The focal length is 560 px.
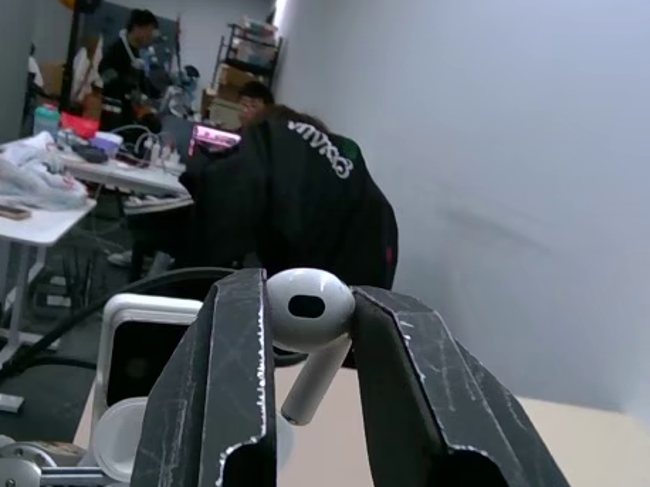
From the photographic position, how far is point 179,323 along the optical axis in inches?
8.44

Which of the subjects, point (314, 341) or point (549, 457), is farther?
point (314, 341)

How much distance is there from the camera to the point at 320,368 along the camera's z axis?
11.6cm

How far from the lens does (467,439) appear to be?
62 millimetres

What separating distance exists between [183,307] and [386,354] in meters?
0.154

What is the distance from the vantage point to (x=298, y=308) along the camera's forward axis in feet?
0.330

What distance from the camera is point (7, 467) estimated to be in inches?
10.19

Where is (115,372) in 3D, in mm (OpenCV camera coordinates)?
(-82, 51, 211)

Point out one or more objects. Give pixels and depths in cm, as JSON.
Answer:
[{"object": "single earbud", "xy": [307, 325], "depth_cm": 10.1}]

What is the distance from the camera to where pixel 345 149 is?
128.9 cm

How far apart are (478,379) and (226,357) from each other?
0.031 metres

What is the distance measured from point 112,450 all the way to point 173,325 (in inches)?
2.84

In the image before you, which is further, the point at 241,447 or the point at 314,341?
the point at 314,341

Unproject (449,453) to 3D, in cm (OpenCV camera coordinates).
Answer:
(1.3, 2.3, 6.1)

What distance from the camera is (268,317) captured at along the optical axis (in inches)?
3.09

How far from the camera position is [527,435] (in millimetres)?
64

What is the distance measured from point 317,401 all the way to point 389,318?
0.052 meters
